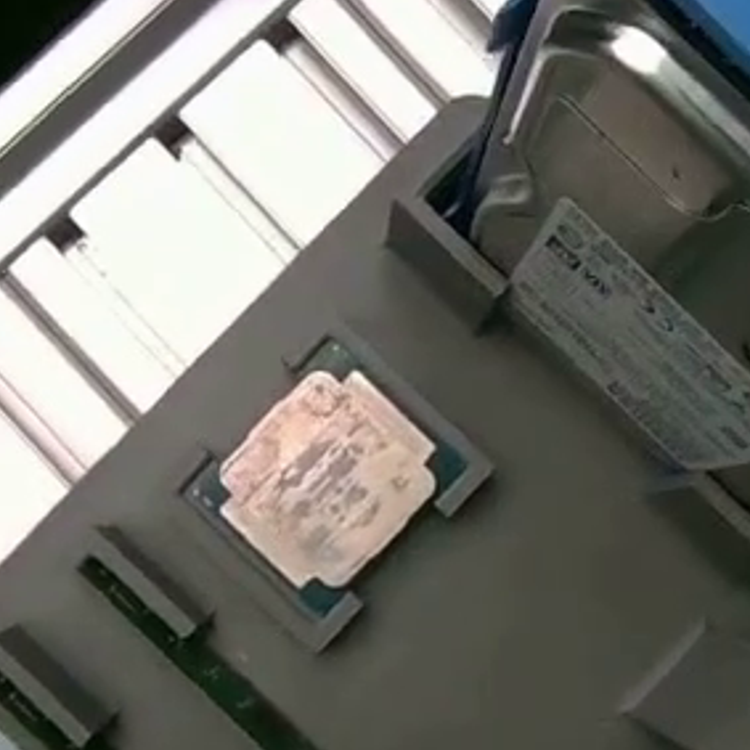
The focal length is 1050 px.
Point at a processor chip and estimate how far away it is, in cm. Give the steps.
Pixel: (327, 478)
Endpoints: (256, 550), (398, 408)
Apparent size = sqrt((398 - 256)^2 + (550 - 408)^2) = 201 px
Actual size ≈ 5.0 cm
Distance = focal length * actual size / apparent size = 1050 * 5.0 / 201 = 26.1 cm
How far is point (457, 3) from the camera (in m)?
0.281
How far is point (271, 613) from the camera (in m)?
0.261
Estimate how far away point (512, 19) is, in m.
0.153
